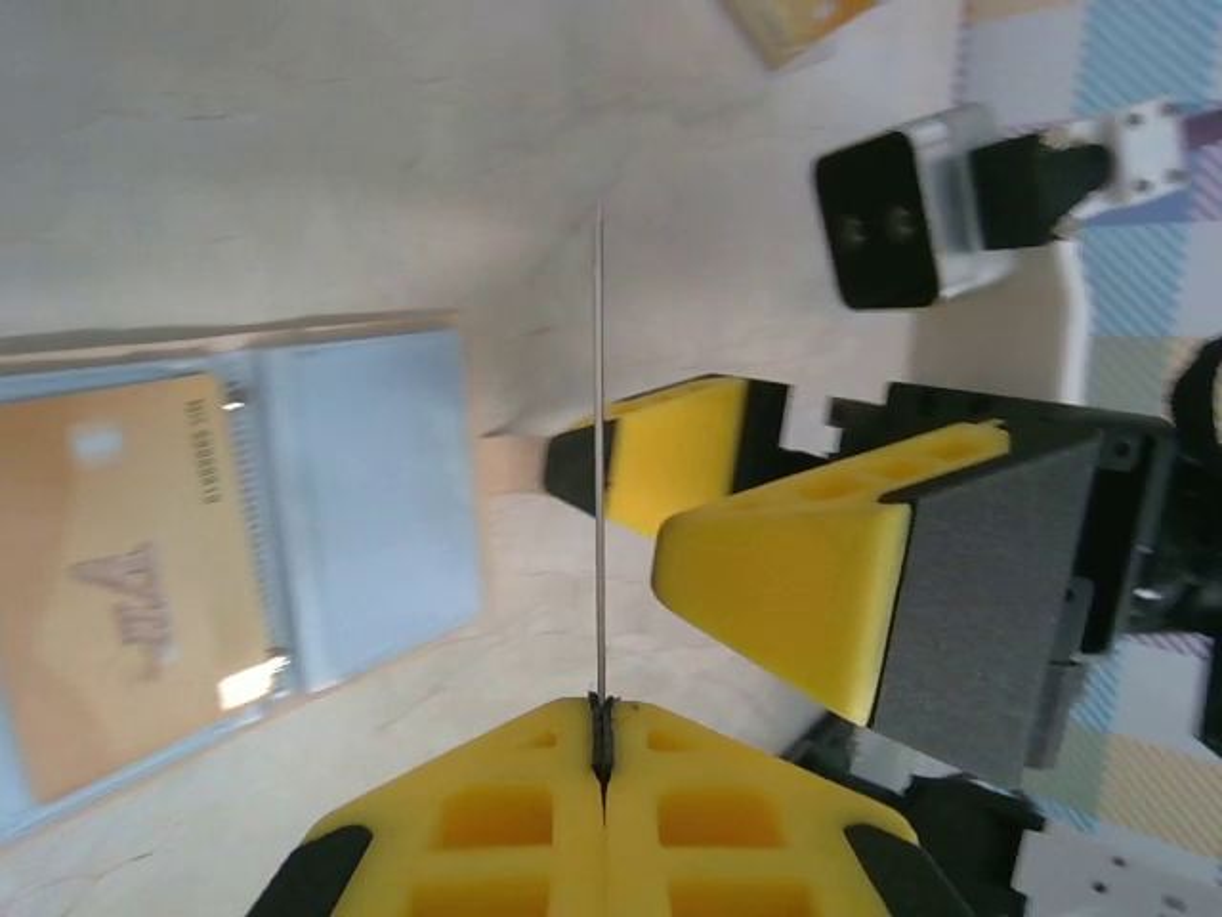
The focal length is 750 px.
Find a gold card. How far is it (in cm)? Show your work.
Location: (134, 635)
Opposite edges: (86, 392), (150, 753)
Apparent size = √((150 − 86)² + (753 − 392)²) = 367 px
True size ≈ 8.5 cm
Depth = focal length × true size ÷ apparent size = 750 × 8.5 ÷ 367 = 17.4 cm
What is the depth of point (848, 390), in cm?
50.4
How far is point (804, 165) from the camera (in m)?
0.412
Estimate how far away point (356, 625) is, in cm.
21.6
